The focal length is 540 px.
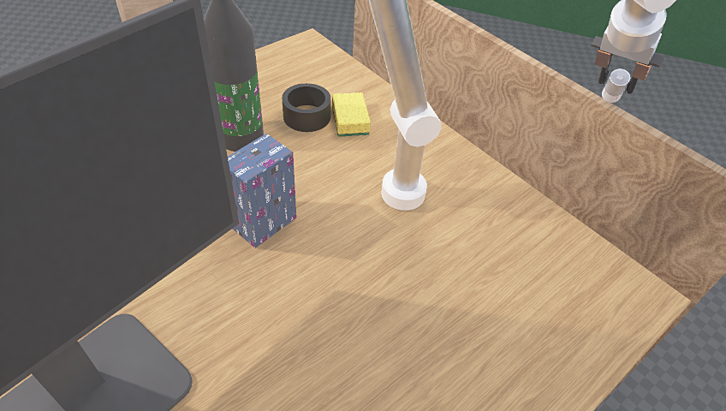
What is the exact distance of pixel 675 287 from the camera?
105.9 centimetres

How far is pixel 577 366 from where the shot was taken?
0.785 metres

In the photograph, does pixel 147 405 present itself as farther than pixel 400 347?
No

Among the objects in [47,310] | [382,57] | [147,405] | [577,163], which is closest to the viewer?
[47,310]

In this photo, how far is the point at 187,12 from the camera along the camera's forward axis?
507 millimetres

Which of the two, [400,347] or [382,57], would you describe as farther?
[382,57]

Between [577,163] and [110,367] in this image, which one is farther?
[577,163]

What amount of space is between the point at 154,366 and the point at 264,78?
69.0cm

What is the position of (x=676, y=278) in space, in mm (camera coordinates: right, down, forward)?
(605, 141, 1049)

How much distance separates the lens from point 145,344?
2.490ft

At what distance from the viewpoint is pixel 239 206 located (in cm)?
84.3

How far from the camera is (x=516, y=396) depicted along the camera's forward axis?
75.0 cm

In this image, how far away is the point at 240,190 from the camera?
0.807 meters

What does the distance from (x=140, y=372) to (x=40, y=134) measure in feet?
1.302

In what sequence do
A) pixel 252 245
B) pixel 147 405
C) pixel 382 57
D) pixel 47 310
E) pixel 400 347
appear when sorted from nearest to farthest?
1. pixel 47 310
2. pixel 147 405
3. pixel 400 347
4. pixel 252 245
5. pixel 382 57

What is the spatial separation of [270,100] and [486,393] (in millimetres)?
730

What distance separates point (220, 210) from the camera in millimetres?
704

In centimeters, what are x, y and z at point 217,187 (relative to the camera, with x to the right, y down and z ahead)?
(-18.1, -2.3, 67.4)

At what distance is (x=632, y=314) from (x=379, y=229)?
1.382ft

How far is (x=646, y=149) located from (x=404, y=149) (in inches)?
17.71

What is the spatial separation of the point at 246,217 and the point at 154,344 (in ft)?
0.737

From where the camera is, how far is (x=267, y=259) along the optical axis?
0.880 metres

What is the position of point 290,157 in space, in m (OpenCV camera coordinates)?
(-0.111, -0.073, 0.831)
